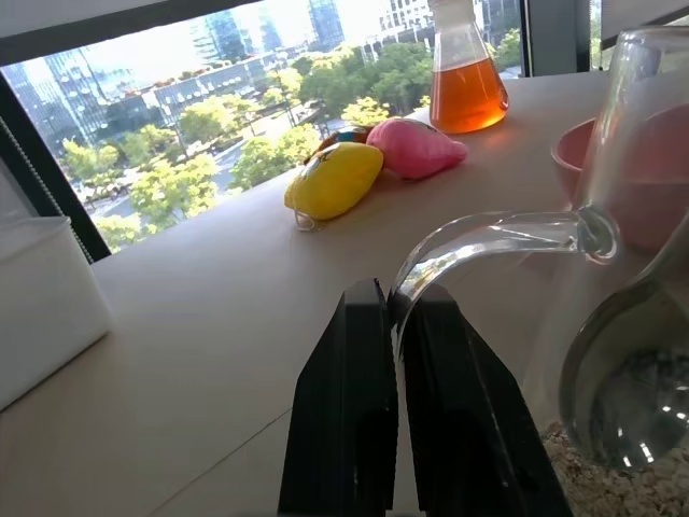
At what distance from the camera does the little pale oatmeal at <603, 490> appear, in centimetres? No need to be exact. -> 13 cm.
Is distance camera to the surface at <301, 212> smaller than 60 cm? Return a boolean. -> True
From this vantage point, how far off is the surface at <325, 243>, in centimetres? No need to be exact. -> 40 cm.
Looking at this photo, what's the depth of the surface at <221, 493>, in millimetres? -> 199 mm.
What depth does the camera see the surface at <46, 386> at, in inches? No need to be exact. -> 13 in.
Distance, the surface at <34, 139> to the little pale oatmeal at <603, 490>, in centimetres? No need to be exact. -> 75 cm.
